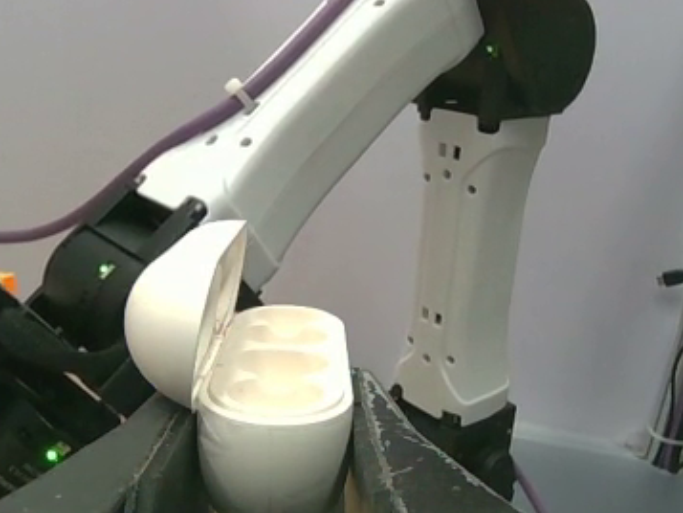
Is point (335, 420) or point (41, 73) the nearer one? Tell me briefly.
Checking point (335, 420) against point (41, 73), the one with less depth is point (335, 420).
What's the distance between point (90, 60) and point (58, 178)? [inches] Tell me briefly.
distance from point (90, 60) to point (58, 178) is roughly 5.3 in
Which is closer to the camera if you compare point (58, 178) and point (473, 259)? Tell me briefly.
In the depth comparison of point (58, 178) and point (473, 259), the closer one is point (473, 259).
